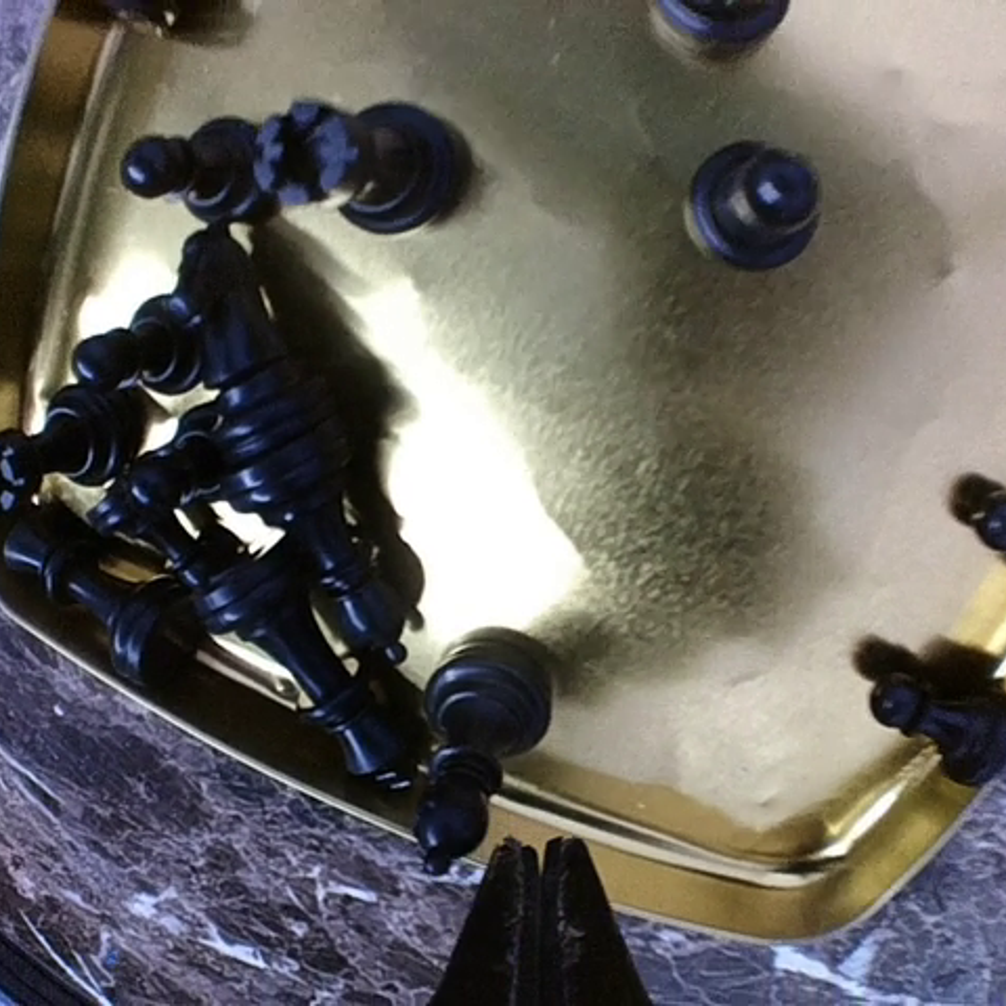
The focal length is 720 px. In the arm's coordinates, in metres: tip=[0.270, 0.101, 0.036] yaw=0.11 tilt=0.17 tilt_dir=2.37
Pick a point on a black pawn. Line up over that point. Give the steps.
Black pawn: pixel (487, 696)
Where the gripper would land: (554, 771)
Offset right in the image: about -0.010 m
Offset up in the image: about 0.021 m
Image right, in the arm's axes = (cos(yaw), sin(yaw)) = (cos(0.11), sin(0.11)) = (0.994, 0.110)
Image up, in the arm's axes = (-sin(yaw), cos(yaw)) = (-0.110, 0.994)
Move = offset right * image right + offset up * image up = -0.010 * (0.994, 0.110) + 0.021 * (-0.110, 0.994) = (-0.012, 0.020) m
New position = tip + move = (0.270, 0.101) + (-0.012, 0.020) = (0.258, 0.121) m
Distance to move = sqrt((-0.012)^2 + 0.020^2) = 0.023 m
Lined up already (within 0.02 m)? 0.023 >= 0.02, so no
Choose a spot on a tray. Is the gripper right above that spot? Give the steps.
Tray: pixel (669, 462)
Where the gripper would land: (554, 771)
Offset right in the image: about 0.015 m
Offset up in the image: about 0.055 m
Image right, in the arm's axes = (cos(yaw), sin(yaw)) = (cos(0.11), sin(0.11)) = (0.994, 0.110)
Image up, in the arm's axes = (-sin(yaw), cos(yaw)) = (-0.110, 0.994)
Move = offset right * image right + offset up * image up = 0.015 * (0.994, 0.110) + 0.055 * (-0.110, 0.994) = (0.009, 0.056) m
New position = tip + move = (0.270, 0.101) + (0.009, 0.056) = (0.279, 0.157) m
Distance to move = sqrt(0.009^2 + 0.056^2) = 0.057 m
Lined up (within 0.02 m)? 0.057 >= 0.02, so no
